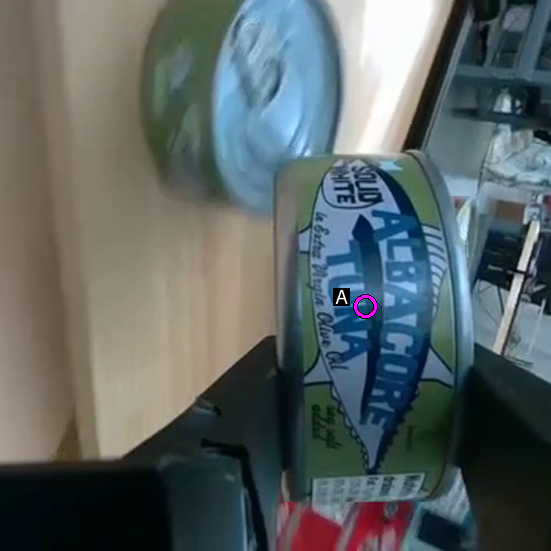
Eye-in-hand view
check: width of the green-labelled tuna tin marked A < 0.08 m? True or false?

True.

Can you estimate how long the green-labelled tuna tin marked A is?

0.067 m.

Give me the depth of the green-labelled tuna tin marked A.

0.086 m.

